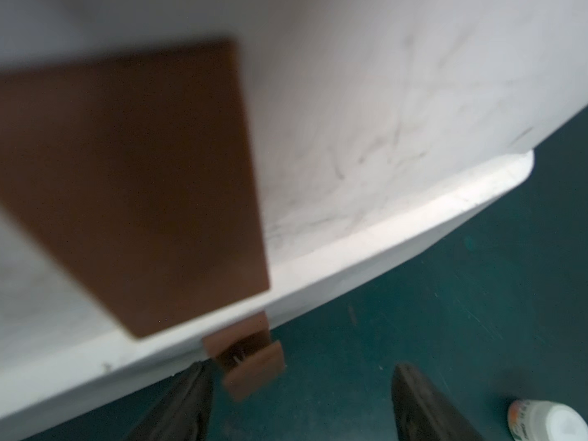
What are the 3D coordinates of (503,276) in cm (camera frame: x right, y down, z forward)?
(19.5, 4.9, 25.1)

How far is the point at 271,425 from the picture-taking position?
0.186 metres

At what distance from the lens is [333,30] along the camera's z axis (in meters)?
0.038

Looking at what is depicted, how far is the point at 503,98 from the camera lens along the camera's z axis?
0.062 metres

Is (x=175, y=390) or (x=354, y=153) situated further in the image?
(x=175, y=390)

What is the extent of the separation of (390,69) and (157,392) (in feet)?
0.727

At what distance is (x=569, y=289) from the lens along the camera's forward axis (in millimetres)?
253

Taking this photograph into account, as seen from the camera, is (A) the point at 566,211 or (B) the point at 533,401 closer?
(B) the point at 533,401

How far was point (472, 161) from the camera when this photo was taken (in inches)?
3.36

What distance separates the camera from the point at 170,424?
0.225 feet

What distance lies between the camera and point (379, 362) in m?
0.208

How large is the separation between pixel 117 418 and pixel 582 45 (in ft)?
0.865

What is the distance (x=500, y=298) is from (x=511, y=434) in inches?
3.81

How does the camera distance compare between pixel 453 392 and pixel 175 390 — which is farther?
pixel 453 392

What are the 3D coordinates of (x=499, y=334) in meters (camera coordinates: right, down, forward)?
(0.174, 0.091, 0.228)

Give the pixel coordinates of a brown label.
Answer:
[105, 176]

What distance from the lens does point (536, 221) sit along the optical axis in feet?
0.921

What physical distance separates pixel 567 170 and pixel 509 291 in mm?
187
